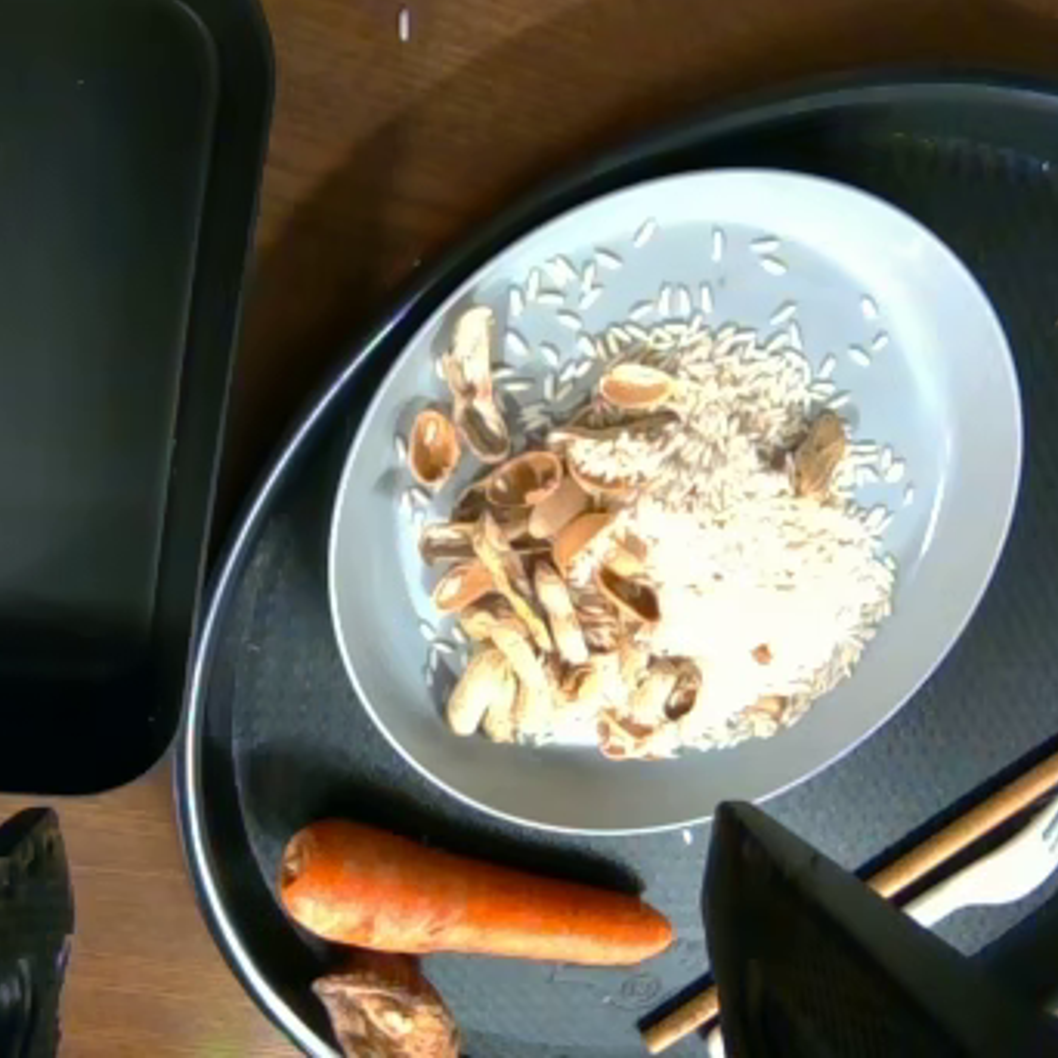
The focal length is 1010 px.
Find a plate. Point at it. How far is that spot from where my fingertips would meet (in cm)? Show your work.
Where the fingertips would meet: at (384, 859), depth ≈ 9.5 cm
Plate: at (759, 252), depth ≈ 24.4 cm
Ahead = object depth - fingertip depth = 24.4 - 9.5 = 14.9 cm
Right of the fingertips ≈ 9.0 cm
Down from the fingertips ≈ -9.5 cm
Distance = √(ahead² + right² + down²) = √(14.9² + 9.0² + (-9.5)²) = 19.8 cm
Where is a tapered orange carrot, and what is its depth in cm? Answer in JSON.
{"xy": [382, 892], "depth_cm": 28.3}
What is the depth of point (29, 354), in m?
0.234
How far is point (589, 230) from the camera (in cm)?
23.2
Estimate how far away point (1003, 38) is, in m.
0.244
